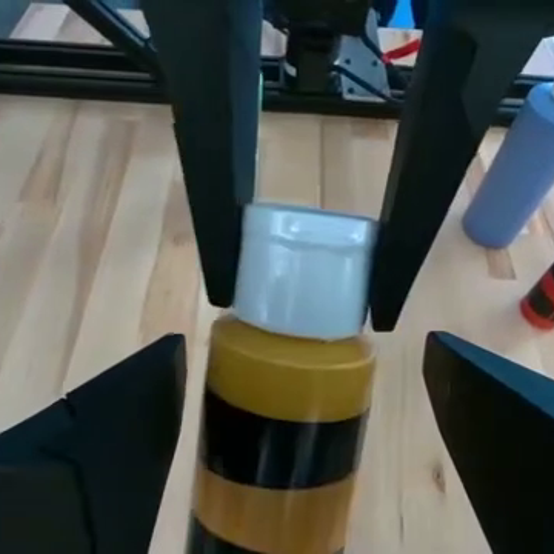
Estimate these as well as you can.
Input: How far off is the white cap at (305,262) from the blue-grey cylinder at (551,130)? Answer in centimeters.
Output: about 33.0 cm
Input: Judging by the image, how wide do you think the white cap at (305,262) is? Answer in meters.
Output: about 0.023 m
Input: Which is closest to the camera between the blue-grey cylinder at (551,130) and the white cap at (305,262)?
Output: the white cap
